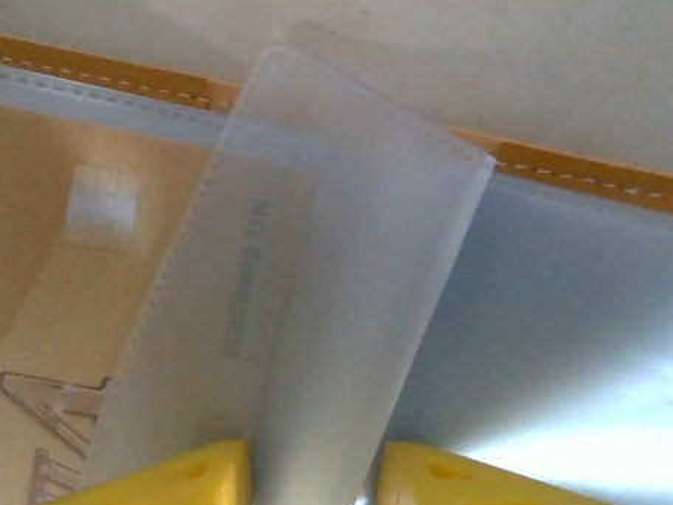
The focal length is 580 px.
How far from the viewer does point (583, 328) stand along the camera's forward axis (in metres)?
0.079

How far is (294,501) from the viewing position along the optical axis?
0.083 m

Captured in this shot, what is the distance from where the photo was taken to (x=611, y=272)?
0.077 m

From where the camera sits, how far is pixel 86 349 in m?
0.086

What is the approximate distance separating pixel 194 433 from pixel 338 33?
0.206 feet

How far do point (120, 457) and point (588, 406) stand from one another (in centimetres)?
6.8

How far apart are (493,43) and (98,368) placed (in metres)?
0.076

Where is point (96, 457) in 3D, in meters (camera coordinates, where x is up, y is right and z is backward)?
(-0.031, -0.036, -0.086)

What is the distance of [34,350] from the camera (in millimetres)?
87

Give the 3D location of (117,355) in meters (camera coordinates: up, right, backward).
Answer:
(-0.015, -0.033, -0.085)

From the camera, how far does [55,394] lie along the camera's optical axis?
0.087 meters

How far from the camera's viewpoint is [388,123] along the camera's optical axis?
0.078 metres

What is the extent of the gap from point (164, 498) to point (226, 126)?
0.050 m

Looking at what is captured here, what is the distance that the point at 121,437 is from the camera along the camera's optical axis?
86 millimetres
